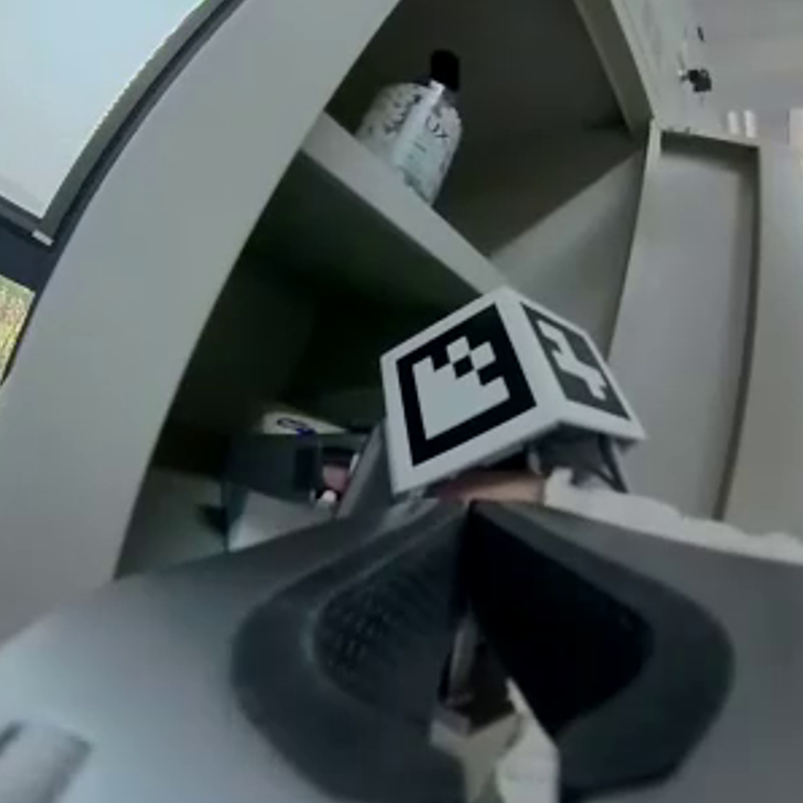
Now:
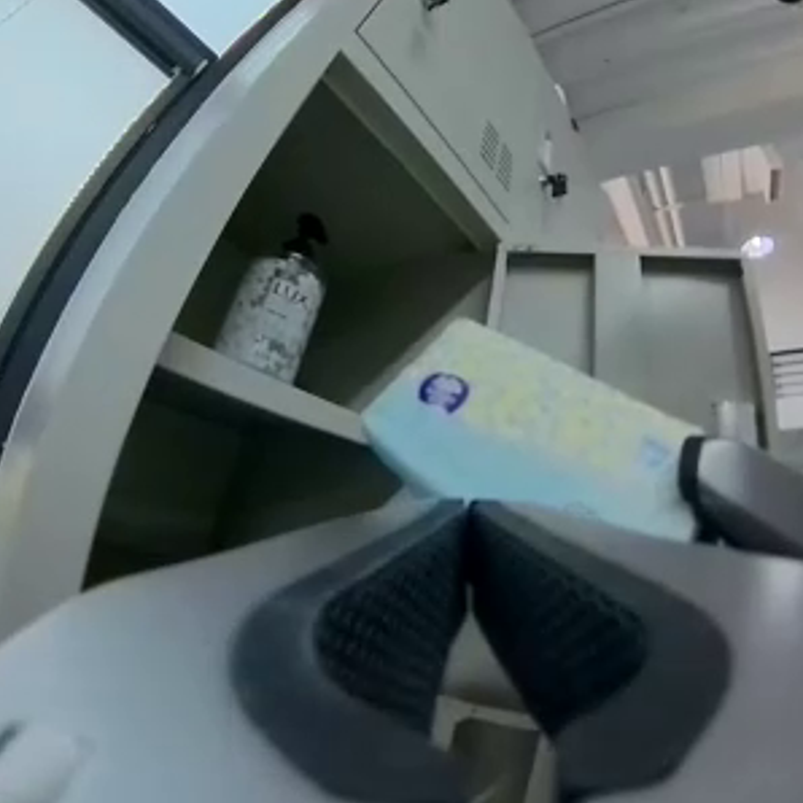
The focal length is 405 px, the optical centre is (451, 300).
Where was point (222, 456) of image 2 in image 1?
[294, 336]
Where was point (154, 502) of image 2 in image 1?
[218, 377]
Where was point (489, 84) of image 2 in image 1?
out of view
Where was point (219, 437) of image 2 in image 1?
[294, 315]
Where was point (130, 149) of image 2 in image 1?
[213, 13]
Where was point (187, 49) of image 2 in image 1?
out of view
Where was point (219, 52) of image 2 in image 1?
out of view
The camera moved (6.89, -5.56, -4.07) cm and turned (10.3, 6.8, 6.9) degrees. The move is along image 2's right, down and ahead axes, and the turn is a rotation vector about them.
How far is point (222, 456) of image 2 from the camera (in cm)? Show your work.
In image 1: (294, 336)
Lens distortion: too large to triangulate
Estimated depth ≈ 49.3 cm
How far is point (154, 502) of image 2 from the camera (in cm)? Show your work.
In image 1: (218, 377)
Lens distortion: too large to triangulate
Estimated depth ≈ 40.8 cm
